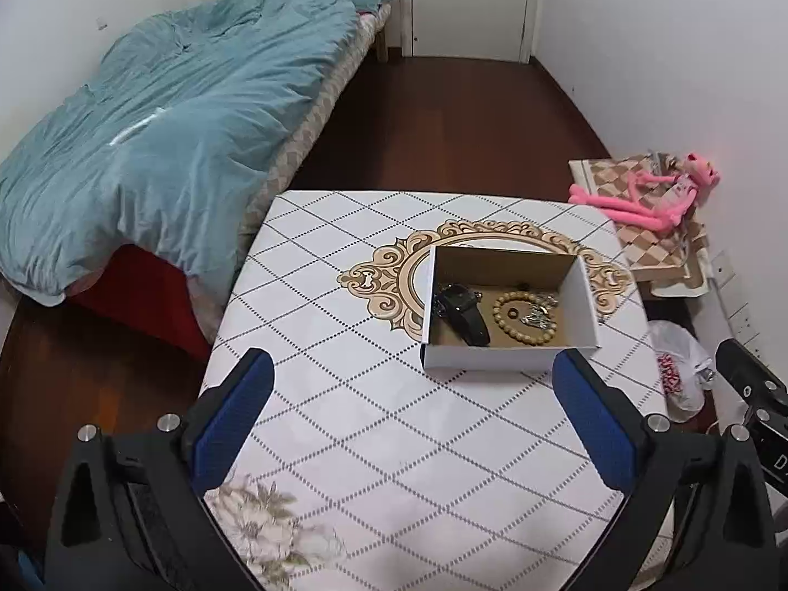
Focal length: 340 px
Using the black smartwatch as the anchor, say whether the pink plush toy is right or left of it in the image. right
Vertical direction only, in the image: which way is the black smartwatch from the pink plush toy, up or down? down
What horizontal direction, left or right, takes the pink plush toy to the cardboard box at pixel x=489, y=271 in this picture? left
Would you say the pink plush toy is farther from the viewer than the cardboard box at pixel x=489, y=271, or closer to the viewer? farther
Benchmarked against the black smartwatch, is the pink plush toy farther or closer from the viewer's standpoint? farther
